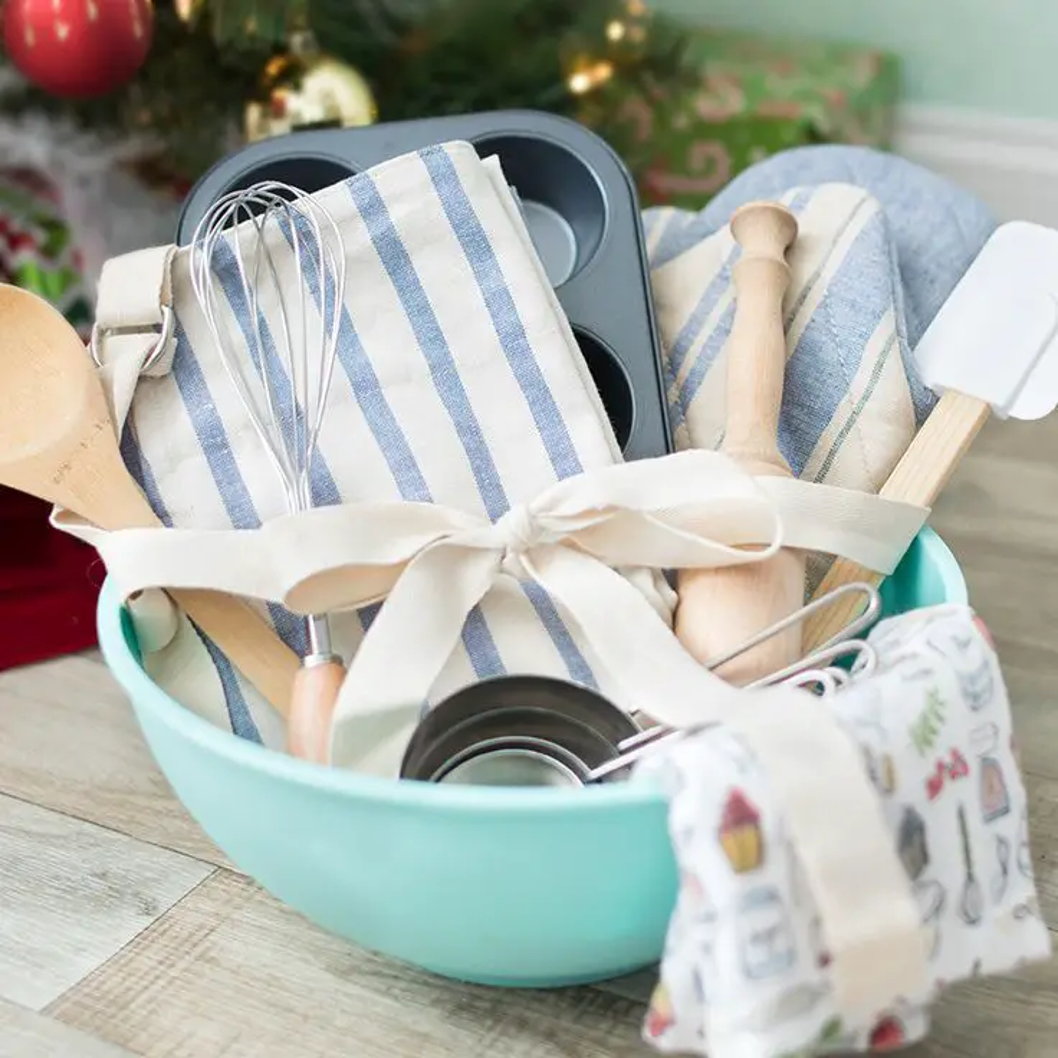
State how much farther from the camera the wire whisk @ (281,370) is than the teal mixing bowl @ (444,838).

roughly 16.3 cm

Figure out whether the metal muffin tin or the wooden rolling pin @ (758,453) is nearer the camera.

the wooden rolling pin

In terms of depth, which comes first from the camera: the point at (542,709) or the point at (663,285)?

the point at (542,709)

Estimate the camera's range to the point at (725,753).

roughly 64.6 cm

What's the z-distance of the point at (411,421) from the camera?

roughly 82.4 cm

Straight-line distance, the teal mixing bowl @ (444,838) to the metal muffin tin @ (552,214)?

roughly 37.9 cm

